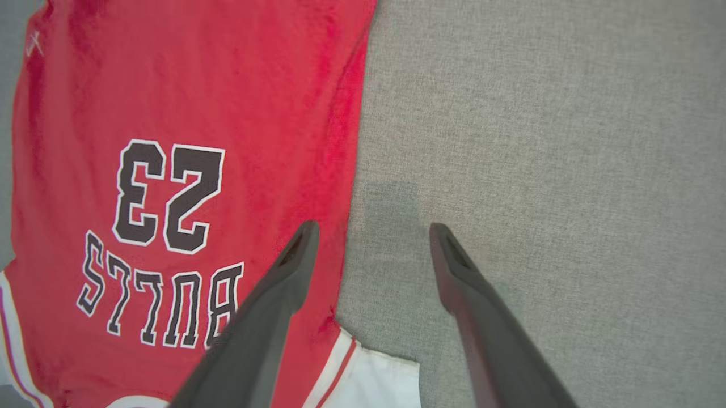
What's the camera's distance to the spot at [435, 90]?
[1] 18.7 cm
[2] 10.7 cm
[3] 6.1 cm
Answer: 1
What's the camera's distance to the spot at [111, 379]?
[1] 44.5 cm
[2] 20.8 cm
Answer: 2
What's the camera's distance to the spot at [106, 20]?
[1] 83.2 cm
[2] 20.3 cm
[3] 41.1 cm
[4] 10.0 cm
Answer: 2
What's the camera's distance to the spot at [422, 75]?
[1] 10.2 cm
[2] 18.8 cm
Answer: 2
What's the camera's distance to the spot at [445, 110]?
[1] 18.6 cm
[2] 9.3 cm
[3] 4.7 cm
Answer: 1
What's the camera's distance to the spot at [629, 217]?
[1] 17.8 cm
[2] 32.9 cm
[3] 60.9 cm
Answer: 1
